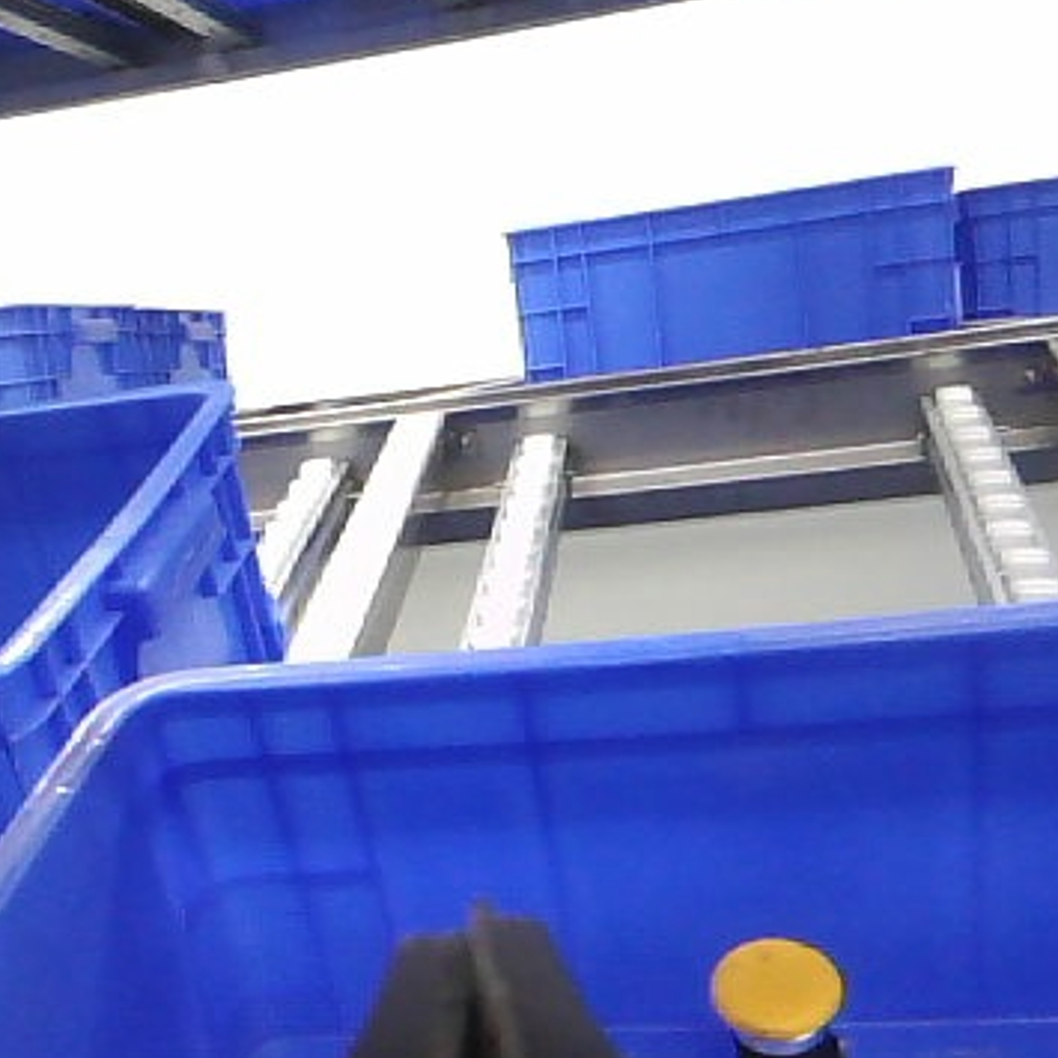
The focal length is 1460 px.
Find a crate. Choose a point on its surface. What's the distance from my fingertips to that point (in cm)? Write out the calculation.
Where the fingertips would meet: pixel (481, 1039), depth ≈ 11.7 cm
Crate: pixel (841, 260), depth ≈ 143.0 cm
Forward = object depth − fingertip depth = 143.0 − 11.7 = 131.3 cm
Right of the fingertips ≈ 38.3 cm
Down from the fingertips ≈ -39.7 cm
Total distance = √(forward² + right² + down²) = √(131.3² + 38.3² + (-39.7)²) = 142.4 cm
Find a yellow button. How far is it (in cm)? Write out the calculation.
Location: (773, 984)
Opposite edges: (713, 990), (841, 990)
Span in the image = 841 − 713 = 128 px
Real span ≈ 3.7 cm
Depth = focal length × real span / span in the image = 1460 × 3.7 / 128 = 42.2 cm
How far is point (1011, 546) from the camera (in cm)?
82.4
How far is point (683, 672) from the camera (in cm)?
46.2
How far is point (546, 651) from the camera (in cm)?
47.6
